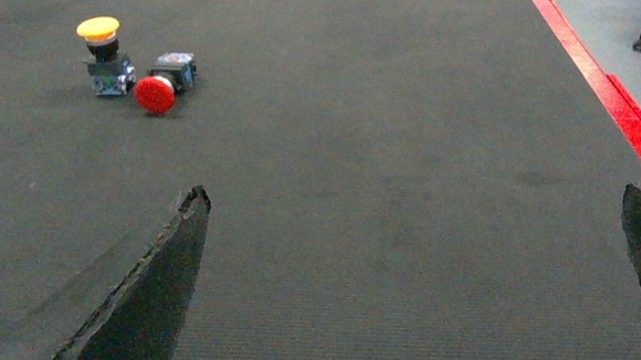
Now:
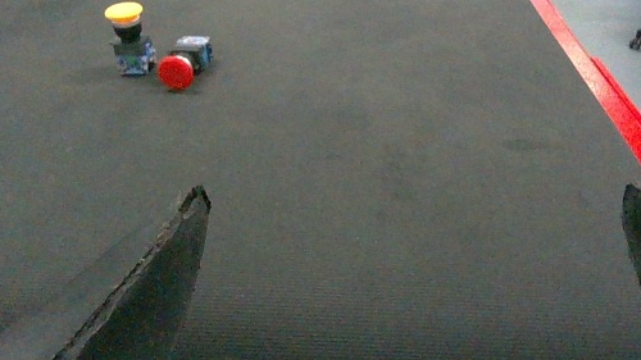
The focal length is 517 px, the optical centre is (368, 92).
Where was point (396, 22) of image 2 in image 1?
[396, 34]
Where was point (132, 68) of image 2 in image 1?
[109, 89]
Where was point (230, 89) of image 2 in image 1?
[215, 112]
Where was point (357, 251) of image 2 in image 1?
[352, 312]
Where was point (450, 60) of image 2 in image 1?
[454, 78]
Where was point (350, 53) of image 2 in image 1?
[346, 69]
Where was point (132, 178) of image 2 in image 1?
[101, 221]
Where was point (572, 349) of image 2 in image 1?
out of view
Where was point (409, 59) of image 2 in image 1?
[410, 76]
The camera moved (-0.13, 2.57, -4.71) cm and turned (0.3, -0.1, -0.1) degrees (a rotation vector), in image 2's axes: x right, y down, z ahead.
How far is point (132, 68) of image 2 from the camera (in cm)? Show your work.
In image 1: (109, 89)
Lens distortion: small
Corrected for the turn = (109, 89) rotated by (-0.3, 0.1, 0.1) degrees = (110, 91)
Disparity in y = 91 - 68 = 23 px
Pixels from centre = 91 - 92 = -1 px
Depth = (focal length * move down - pixels from centre * move ahead) / disparity = (517 * 2.57 - (-1) * (-4.71)) / 23 = (1328.69 - 4.71) / 23 = 1323.98 / 23 = 57.6 cm
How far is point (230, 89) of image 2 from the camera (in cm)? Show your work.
In image 1: (215, 112)
Lens distortion: small
Corrected for the turn = (215, 112) rotated by (-0.3, 0.1, 0.1) degrees = (216, 114)
Disparity in y = 114 - 89 = 25 px
Pixels from centre = 114 - 92 = 22 px
Depth = (focal length * move down - pixels from centre * move ahead) / disparity = (517 * 2.57 - 22 * (-4.71)) / 25 = (1328.69 - (-103.62)) / 25 = 1432.31 / 25 = 57.3 cm
